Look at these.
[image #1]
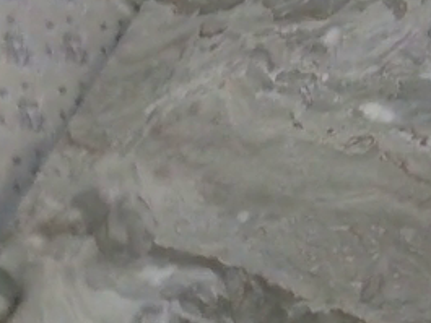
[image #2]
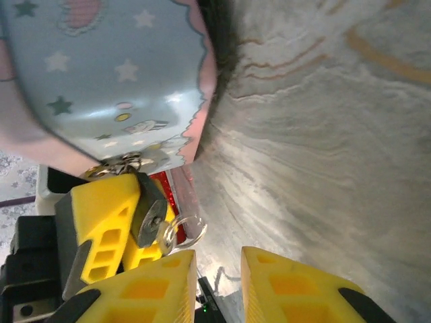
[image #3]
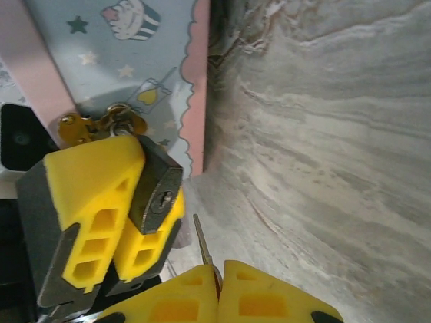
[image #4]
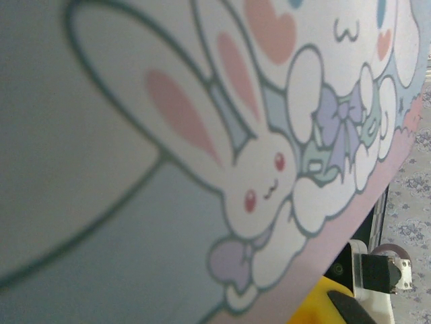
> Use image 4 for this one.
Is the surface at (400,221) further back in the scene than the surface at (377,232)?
yes
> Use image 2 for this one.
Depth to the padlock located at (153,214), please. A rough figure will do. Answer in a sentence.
I'd estimate 5 inches.
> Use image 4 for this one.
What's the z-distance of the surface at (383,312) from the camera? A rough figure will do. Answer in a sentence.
The depth is 7 inches.
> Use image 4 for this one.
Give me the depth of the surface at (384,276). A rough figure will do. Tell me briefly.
Looks like 7 inches.
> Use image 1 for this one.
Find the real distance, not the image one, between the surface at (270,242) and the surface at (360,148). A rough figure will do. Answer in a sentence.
It comes to 3 inches.
